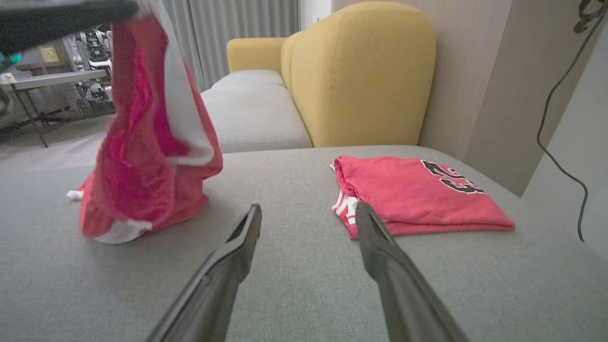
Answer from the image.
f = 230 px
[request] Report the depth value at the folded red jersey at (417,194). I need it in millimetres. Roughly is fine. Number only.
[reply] 325
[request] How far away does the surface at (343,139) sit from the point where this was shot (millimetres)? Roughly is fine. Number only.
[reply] 694
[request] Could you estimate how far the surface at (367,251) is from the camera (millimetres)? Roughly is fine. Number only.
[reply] 88
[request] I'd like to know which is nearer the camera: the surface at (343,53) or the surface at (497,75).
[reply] surface at (497,75)
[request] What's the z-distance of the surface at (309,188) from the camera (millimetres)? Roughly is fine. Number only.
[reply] 371
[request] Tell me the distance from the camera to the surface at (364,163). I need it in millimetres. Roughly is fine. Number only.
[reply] 380
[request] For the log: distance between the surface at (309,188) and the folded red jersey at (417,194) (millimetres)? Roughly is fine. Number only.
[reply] 155
